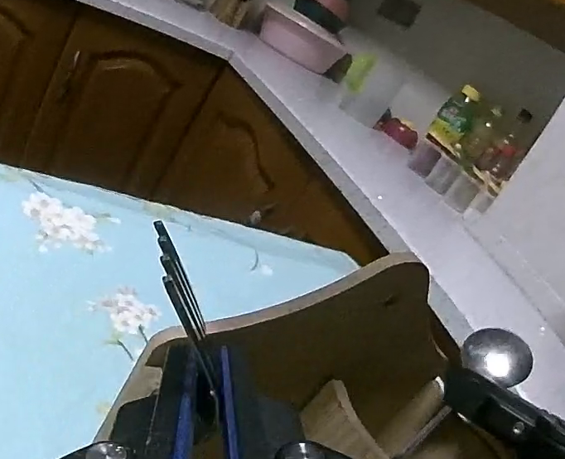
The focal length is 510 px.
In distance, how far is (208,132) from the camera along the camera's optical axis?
3.755 ft

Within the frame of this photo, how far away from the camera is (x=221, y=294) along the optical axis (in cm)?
41.7

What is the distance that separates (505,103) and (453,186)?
1.119ft

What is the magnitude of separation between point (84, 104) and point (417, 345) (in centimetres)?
106.1

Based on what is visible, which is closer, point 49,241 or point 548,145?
point 49,241

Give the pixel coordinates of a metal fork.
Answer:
[181,290]

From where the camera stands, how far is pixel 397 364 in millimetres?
191

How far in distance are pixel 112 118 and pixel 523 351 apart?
1.086 m

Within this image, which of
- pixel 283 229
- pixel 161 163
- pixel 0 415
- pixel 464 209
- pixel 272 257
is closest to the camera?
pixel 0 415

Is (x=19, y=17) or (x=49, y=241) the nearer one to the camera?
(x=49, y=241)

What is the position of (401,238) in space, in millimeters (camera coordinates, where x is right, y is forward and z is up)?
(155, 652, -11)

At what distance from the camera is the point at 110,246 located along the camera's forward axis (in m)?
0.380

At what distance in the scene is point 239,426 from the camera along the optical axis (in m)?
0.087

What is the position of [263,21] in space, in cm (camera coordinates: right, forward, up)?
(-4.5, 154.6, 66.2)

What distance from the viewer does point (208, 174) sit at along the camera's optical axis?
1100 mm

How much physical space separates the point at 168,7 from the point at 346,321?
1242 mm

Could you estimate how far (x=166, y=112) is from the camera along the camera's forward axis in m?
1.168

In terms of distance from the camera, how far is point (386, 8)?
5.146 ft
